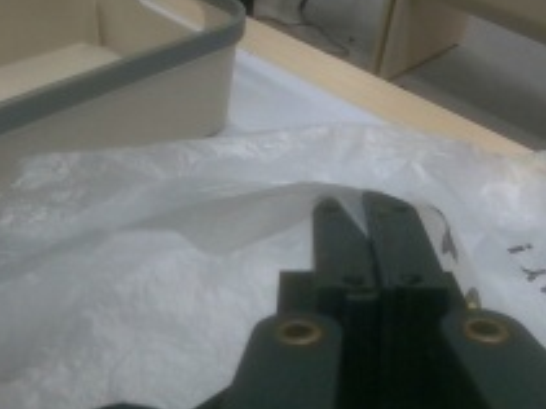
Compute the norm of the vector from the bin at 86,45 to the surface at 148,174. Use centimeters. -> 26.6 cm
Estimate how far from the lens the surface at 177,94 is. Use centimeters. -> 37.0 cm
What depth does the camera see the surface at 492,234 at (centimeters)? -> 32.5 cm
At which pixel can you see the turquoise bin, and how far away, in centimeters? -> not visible
